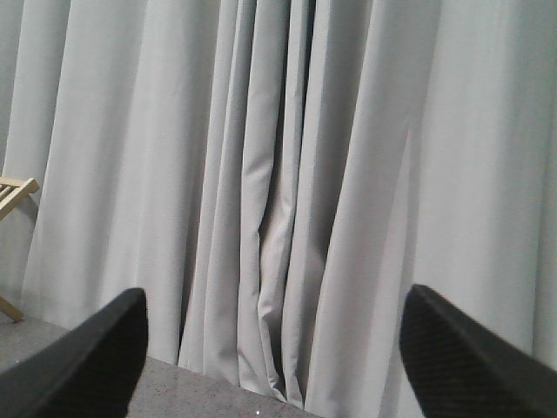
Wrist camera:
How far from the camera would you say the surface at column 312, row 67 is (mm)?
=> 622mm
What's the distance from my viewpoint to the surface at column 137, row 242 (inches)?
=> 30.8in
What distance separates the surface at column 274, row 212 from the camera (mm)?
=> 656mm
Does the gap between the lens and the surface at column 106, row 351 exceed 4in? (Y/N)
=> N
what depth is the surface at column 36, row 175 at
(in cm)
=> 85.4cm
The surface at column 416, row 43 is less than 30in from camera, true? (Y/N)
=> Y
